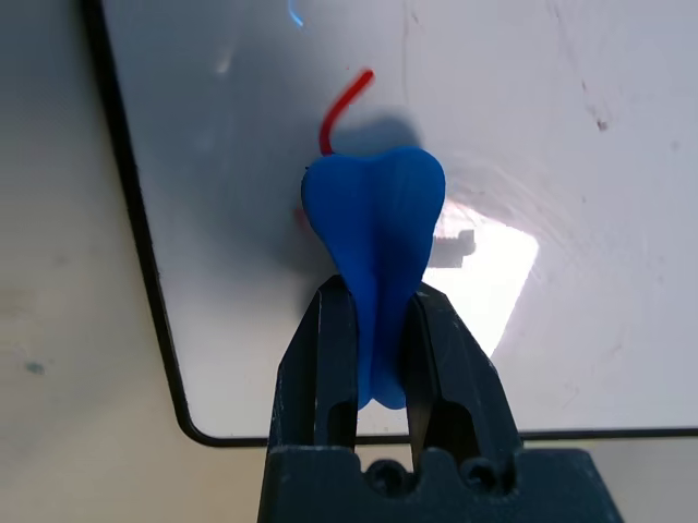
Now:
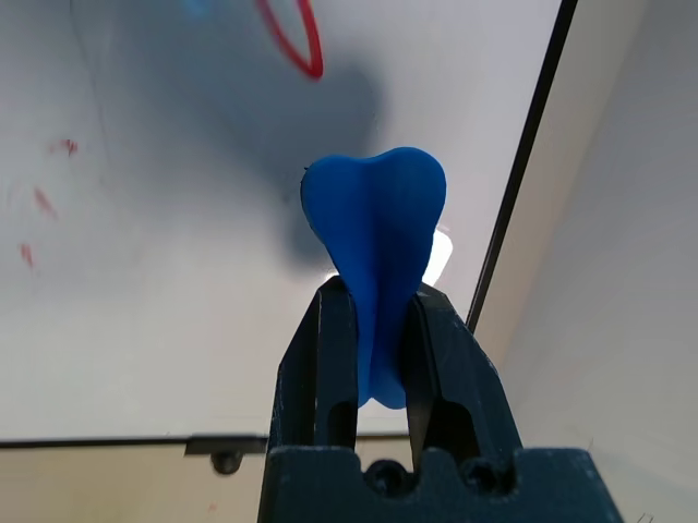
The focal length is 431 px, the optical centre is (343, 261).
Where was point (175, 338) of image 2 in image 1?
hidden
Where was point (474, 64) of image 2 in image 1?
out of view
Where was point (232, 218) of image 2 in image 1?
[483, 194]
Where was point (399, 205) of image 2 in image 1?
moved
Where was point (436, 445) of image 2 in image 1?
on the gripper
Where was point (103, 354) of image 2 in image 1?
hidden
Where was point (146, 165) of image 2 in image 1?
[390, 134]
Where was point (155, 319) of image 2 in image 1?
hidden
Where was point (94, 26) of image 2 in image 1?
out of view
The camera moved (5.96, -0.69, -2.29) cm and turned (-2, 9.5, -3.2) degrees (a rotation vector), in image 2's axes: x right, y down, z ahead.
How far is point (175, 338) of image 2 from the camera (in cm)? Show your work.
Match in image 1: hidden, so can't triangulate
Depth ≈ 17.0 cm
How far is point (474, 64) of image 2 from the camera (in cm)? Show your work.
Match in image 1: out of view, so can't triangulate
Depth ≈ 14.3 cm
